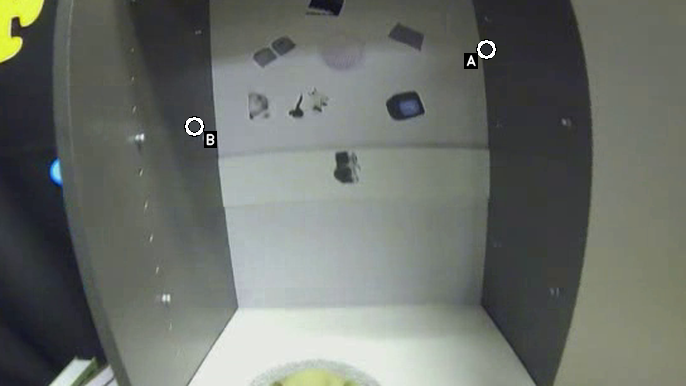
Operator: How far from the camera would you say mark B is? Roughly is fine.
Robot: 47 centimetres
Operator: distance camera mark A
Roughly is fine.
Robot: 51 centimetres
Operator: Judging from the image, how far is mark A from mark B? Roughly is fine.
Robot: 39 centimetres
